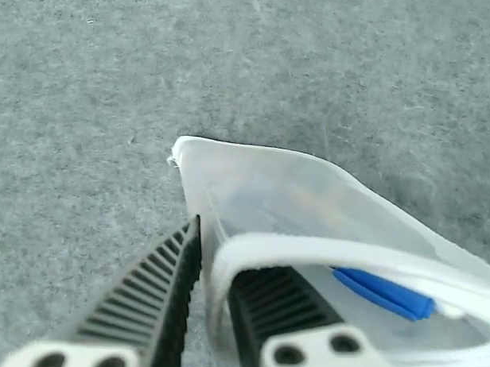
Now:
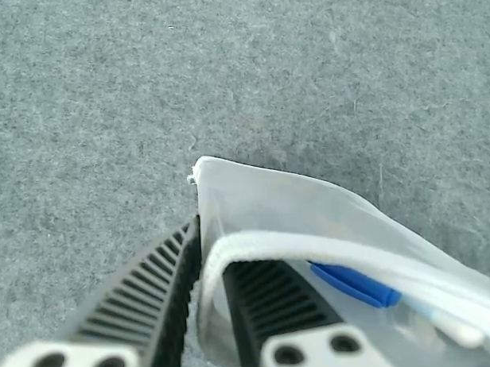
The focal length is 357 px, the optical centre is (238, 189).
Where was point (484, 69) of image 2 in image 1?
[417, 17]
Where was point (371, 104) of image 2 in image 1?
[309, 69]
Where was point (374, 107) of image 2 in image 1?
[312, 71]
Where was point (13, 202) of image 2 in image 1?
out of view
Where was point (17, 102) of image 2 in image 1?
out of view
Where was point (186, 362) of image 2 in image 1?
hidden
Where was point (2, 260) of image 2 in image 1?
out of view
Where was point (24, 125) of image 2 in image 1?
out of view
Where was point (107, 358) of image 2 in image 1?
on the gripper
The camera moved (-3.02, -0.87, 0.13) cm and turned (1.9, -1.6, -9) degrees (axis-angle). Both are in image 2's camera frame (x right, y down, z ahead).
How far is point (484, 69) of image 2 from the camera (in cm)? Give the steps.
In image 1: (417, 17)
Lens distortion: small
With the camera's turn undone = (417, 17) rotated by (-1.9, 1.6, 9) degrees = (451, 60)
Parallax in x = 451 − 484 = -33 px
Pixels from centre = 451 − 238 = 213 px
Depth = (focal length × move right − pixels from centre × move ahead) ÷ parallax = (357 × (-3.02) − 213 × 0.13) ÷ (-33) = (-1078.14 − 27.69) ÷ (-33) = -1105.83 ÷ (-33) = 33.5 cm
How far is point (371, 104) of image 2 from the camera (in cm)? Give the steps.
In image 1: (309, 69)
Lens distortion: small
With the camera's turn undone = (309, 69) rotated by (-1.9, 1.6, 9) degrees = (336, 95)
Parallax in x = 336 − 371 = -35 px
Pixels from centre = 336 − 238 = 98 px
Depth = (focal length × move right − pixels from centre × move ahead) ÷ parallax = (357 × (-3.02) − 98 × 0.13) ÷ (-35) = (-1078.14 − 12.74) ÷ (-35) = -1090.88 ÷ (-35) = 31.2 cm
